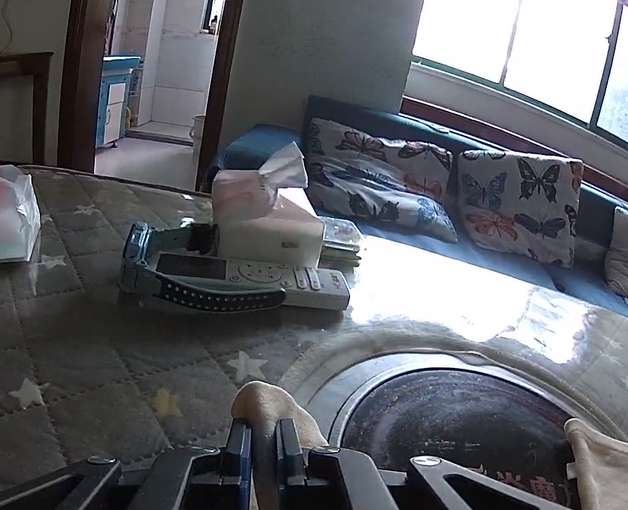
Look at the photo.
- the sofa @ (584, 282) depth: 1.75 m.
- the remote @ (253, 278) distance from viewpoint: 0.33 m.
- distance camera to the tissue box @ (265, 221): 0.35 m.
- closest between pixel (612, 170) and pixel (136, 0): Pixel (612, 170).
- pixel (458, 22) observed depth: 2.38 m.
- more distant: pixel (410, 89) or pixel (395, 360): Pixel (410, 89).
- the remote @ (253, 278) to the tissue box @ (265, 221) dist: 0.05 m.
